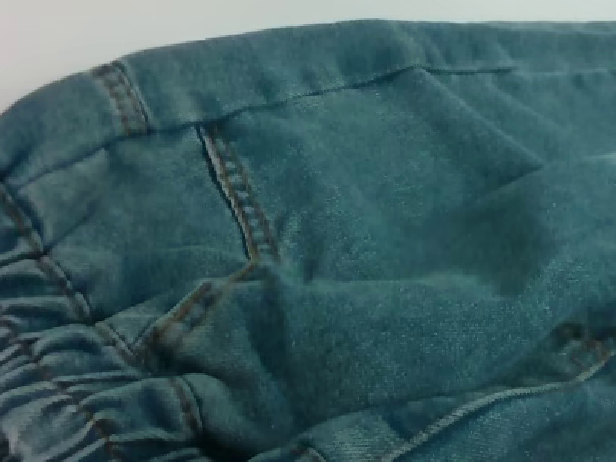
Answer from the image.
Input: Which one is more distant from the lens: pixel (515, 14) or the waist at (48, 439)?
Output: Pixel (515, 14)
Input: How far is it from the waist at (48, 439) over to pixel (184, 254)?
Output: ~0.081 m
Input: At what distance from the camera does pixel (14, 48) appear?
Output: ~0.311 m
